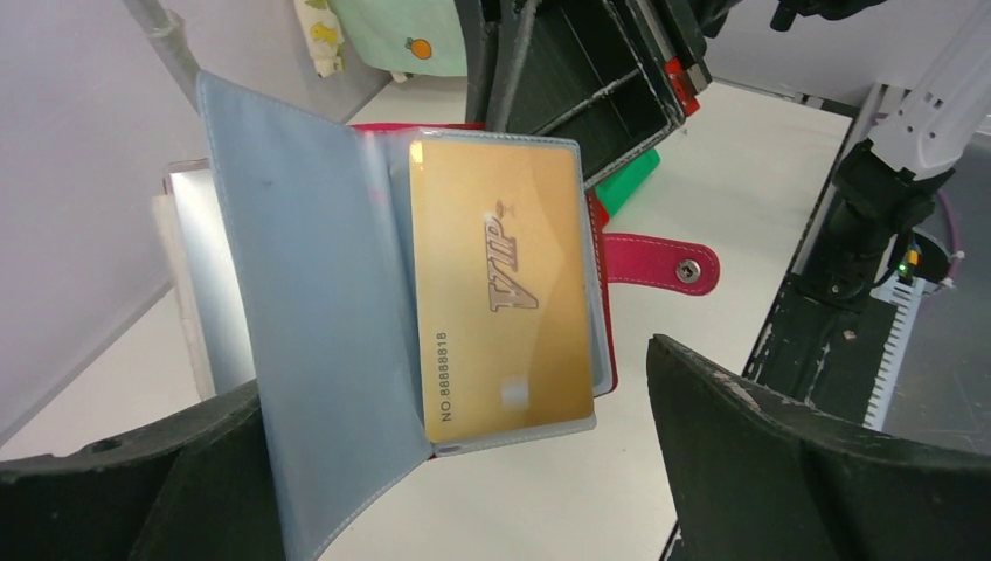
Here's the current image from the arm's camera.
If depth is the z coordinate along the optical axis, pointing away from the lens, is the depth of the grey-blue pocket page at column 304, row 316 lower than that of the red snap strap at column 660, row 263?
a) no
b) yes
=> b
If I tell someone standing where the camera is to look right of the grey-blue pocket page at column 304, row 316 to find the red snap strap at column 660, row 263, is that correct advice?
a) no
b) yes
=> b
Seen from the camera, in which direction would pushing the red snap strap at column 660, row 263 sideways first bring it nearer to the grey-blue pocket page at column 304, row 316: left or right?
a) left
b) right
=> a
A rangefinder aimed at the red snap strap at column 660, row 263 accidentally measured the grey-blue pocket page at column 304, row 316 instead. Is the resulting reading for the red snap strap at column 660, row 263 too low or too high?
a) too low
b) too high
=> a
